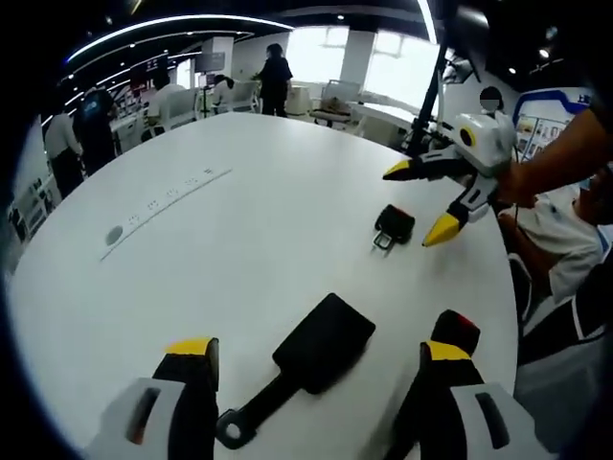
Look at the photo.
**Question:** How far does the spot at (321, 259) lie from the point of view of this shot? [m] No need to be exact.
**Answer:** Roughly 0.22 metres.

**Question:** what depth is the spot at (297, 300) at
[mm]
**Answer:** Roughly 185 millimetres.

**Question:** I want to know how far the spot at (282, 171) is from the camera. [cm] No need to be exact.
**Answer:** Roughly 35 centimetres.

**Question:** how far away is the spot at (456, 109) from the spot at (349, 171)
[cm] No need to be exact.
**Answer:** Roughly 432 centimetres.

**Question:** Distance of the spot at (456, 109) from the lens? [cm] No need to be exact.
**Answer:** Roughly 260 centimetres.

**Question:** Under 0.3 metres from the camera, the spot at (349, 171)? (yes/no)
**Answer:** No.

